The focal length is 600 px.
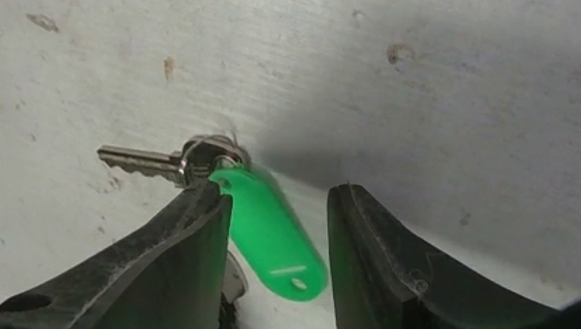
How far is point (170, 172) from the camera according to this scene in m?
0.18

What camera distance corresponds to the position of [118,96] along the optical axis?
17.0cm

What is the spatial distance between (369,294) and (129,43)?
0.10 meters

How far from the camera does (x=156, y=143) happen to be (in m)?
0.17

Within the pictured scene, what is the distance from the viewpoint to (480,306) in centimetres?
7.3

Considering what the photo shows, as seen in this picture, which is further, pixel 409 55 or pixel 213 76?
pixel 213 76

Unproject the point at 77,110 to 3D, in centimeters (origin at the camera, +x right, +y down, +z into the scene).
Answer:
(-6.5, -1.7, 18.0)

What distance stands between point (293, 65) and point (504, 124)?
0.05 metres

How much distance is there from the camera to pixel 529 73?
0.12 metres

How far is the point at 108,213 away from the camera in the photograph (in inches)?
7.93

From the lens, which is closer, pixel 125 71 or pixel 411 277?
pixel 411 277

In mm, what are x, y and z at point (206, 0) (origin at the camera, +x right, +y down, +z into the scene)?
(-20, -40, 142)

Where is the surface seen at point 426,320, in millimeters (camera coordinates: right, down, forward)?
(13, 15, 60)

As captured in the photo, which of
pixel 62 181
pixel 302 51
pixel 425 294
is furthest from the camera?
pixel 62 181

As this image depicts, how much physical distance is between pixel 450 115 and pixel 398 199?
0.093ft

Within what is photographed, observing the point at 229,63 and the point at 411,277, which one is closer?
the point at 411,277

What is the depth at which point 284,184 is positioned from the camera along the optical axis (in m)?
0.16

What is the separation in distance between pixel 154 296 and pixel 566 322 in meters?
0.06

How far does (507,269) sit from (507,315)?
0.383ft

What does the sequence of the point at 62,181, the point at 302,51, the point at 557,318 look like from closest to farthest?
the point at 557,318
the point at 302,51
the point at 62,181

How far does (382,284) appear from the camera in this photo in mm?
82

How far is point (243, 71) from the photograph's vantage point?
0.488 ft

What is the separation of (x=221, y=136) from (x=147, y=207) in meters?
0.04
